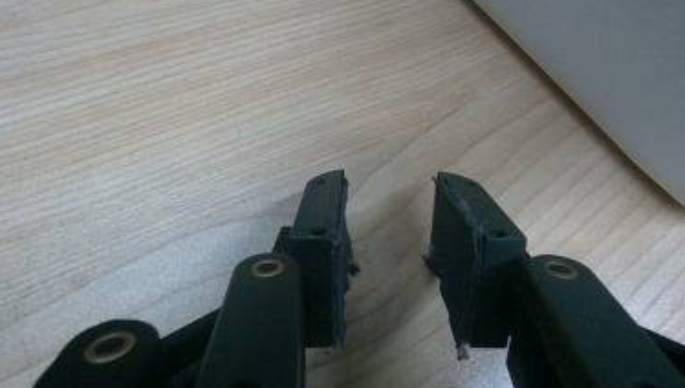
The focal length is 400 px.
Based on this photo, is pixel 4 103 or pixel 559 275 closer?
pixel 559 275

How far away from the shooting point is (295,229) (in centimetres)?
7.6

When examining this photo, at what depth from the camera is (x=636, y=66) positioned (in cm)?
10.7

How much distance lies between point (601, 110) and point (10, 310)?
6.82 inches

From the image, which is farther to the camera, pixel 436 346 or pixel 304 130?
pixel 304 130

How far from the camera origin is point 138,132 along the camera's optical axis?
0.402 ft

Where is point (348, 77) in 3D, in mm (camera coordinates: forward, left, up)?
(137, -2, 40)

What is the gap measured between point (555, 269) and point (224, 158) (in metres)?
0.093

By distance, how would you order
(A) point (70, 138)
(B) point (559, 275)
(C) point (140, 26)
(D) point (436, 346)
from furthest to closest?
1. (C) point (140, 26)
2. (A) point (70, 138)
3. (D) point (436, 346)
4. (B) point (559, 275)

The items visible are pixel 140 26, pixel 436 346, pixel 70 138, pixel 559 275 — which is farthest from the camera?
pixel 140 26

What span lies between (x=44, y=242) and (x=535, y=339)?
11.9 centimetres

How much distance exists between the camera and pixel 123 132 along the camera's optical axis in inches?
4.81

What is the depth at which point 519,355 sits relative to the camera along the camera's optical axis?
70mm

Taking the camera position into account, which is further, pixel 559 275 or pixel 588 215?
pixel 588 215

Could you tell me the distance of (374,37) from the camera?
0.479 feet

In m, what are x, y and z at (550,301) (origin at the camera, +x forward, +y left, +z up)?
(0.061, -0.033, -0.017)

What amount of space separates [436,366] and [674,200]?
0.313 ft

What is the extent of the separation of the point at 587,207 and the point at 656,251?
0.023 m

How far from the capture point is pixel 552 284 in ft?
0.212

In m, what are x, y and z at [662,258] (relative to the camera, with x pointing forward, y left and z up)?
(0.114, -0.094, -0.019)

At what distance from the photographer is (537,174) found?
0.124 metres

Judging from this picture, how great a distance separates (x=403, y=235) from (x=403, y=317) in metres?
0.023

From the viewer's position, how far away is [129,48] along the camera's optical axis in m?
0.137
